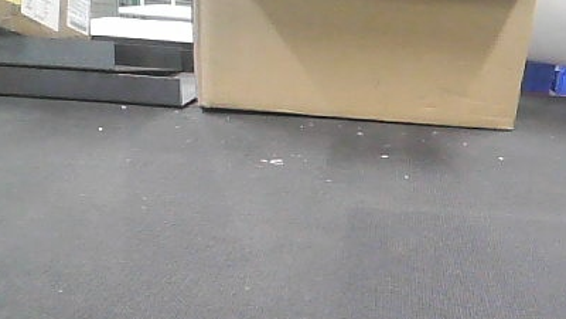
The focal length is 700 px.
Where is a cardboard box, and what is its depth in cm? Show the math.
Pixel: (405, 34)
Endpoints: (195, 36), (529, 36)
Size in the image = 529 − 195 = 334 px
Actual size ≈ 43.4 cm
Depth = focal length × actual size ÷ size in the image = 700 × 43.4 ÷ 334 = 91.0 cm
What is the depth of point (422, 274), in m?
0.503
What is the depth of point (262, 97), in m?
0.922
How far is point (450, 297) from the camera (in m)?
0.474
